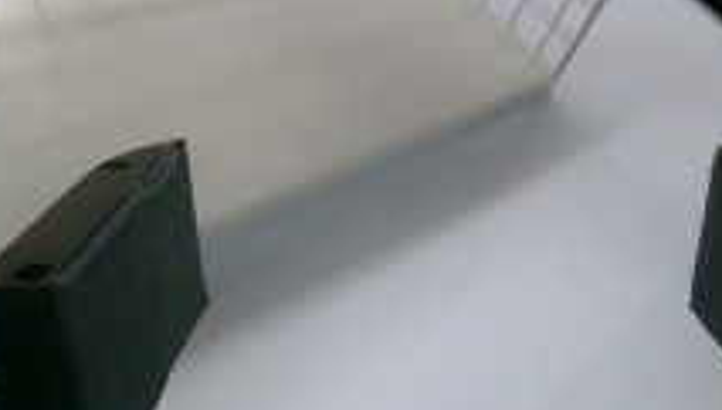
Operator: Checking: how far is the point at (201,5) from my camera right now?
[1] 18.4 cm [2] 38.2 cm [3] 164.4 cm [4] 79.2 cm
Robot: 2
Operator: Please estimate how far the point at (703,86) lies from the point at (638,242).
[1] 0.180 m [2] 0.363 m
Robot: 1
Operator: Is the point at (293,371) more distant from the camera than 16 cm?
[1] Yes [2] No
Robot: 1
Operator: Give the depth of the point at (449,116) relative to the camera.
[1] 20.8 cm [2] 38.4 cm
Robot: 2
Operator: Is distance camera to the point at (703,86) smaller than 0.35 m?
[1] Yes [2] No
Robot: 2
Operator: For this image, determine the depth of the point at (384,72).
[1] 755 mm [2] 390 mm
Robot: 2
